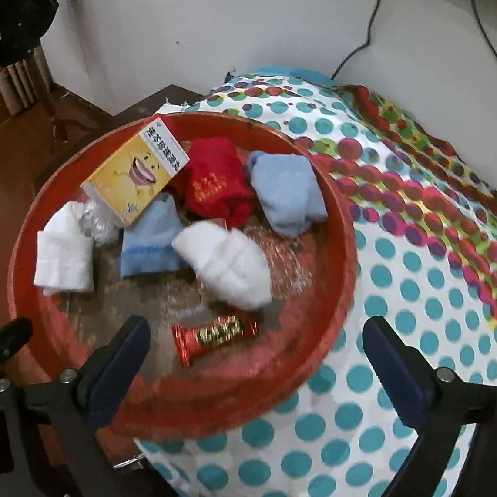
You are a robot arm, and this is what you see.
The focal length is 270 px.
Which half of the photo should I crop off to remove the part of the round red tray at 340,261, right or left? right
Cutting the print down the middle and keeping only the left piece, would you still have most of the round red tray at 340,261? no
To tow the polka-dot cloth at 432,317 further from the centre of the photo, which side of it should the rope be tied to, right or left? right
